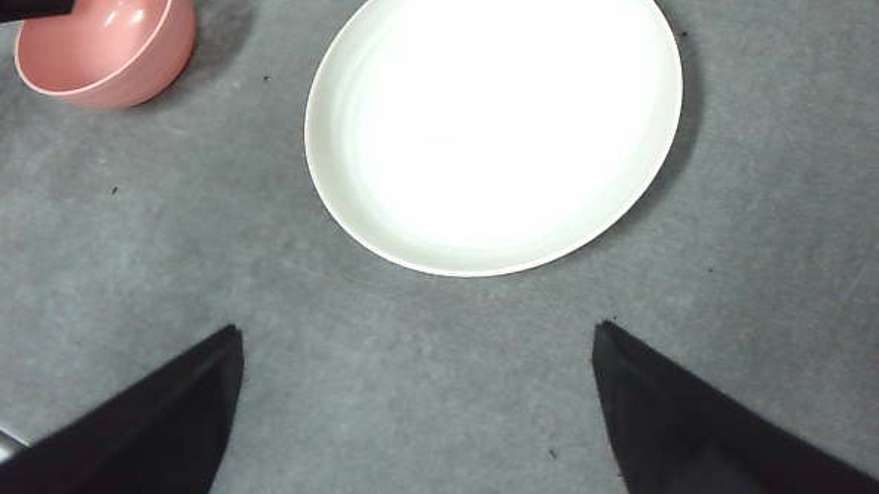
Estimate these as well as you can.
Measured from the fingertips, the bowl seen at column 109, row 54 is 17 in away.
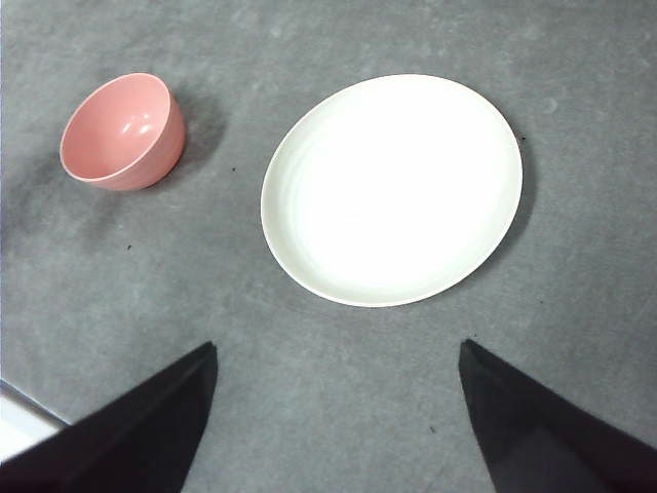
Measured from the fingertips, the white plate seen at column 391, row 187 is 10 in away.
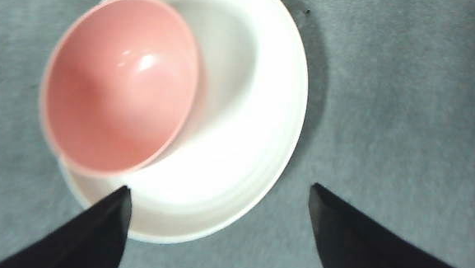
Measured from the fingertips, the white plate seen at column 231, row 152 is 5 in away.
